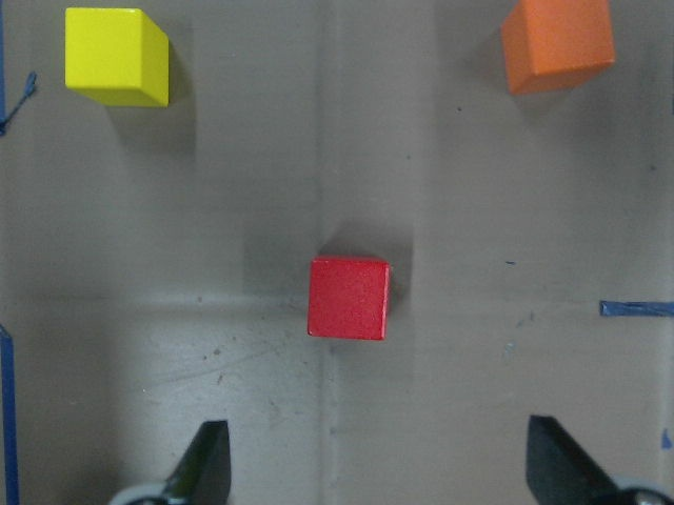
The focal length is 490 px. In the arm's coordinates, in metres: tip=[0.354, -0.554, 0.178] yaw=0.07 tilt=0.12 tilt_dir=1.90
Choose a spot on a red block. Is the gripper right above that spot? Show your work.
Red block: pixel (350, 286)
Going straight down, the gripper lands at: (366, 338)
Gap right in the image ≈ -0.009 m
Gap up in the image ≈ 0.039 m
Image right, in the arm's axes = (cos(yaw), sin(yaw)) = (cos(0.07), sin(0.07)) = (0.998, 0.070)
Image up, in the arm's axes = (-sin(yaw), cos(yaw)) = (-0.070, 0.998)
Move = gap right × image right + gap up × image up = -0.009 × (0.998, 0.070) + 0.039 × (-0.070, 0.998) = (-0.012, 0.038) m
Target = tip + move = (0.354, -0.554) + (-0.012, 0.038) = (0.342, -0.516) m
Distance to move = √((-0.012)² + 0.038²) = 0.040 m
Lined up (within 0.02 m)? 0.040 ≥ 0.02, so no
